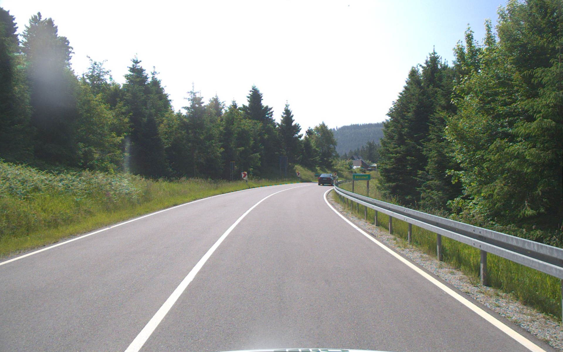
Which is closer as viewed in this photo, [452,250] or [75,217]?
[452,250]

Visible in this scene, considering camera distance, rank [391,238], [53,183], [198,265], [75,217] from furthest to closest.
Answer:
[53,183] > [75,217] > [391,238] > [198,265]

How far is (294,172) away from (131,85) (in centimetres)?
4176

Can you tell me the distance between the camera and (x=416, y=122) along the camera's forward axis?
125 feet

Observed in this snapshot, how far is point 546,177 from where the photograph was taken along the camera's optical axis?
12.9m

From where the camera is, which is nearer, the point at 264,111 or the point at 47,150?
the point at 47,150

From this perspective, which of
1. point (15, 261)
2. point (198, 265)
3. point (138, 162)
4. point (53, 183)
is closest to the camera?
point (198, 265)

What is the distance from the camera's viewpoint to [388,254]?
9.05 metres

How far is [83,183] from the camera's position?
19936 millimetres

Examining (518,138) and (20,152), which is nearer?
(518,138)

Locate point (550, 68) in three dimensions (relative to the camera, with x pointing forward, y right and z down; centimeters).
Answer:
(1307, 729, -276)

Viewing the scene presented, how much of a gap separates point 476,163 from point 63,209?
1413 cm

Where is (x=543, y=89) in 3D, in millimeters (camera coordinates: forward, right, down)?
(13829, 7510, -2323)

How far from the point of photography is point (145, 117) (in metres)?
40.9

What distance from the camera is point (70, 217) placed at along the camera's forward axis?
15.7 meters

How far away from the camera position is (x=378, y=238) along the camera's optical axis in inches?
449

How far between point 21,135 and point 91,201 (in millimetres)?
5589

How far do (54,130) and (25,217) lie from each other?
11299mm

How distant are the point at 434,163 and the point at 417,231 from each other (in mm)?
18084

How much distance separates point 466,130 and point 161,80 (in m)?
41.8

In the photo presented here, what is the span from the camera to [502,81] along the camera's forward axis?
1635 cm

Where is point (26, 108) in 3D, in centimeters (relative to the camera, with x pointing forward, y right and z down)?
(2148, -1179, -281)

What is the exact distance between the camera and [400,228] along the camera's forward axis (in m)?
12.6
